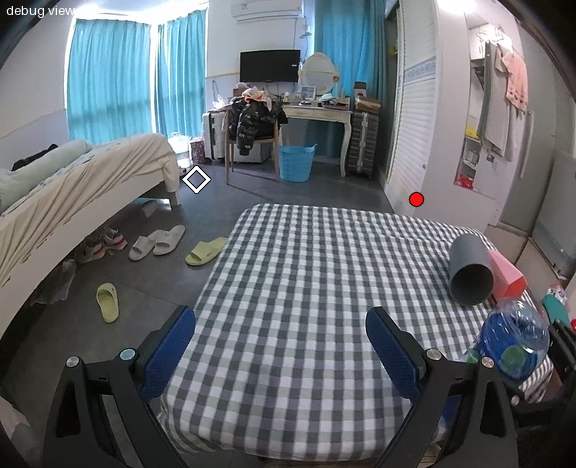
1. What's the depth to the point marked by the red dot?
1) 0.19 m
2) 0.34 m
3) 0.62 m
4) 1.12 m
4) 1.12 m
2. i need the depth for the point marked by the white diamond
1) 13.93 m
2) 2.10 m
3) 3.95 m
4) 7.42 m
2) 2.10 m
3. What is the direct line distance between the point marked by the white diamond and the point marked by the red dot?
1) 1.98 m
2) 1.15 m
1) 1.98 m
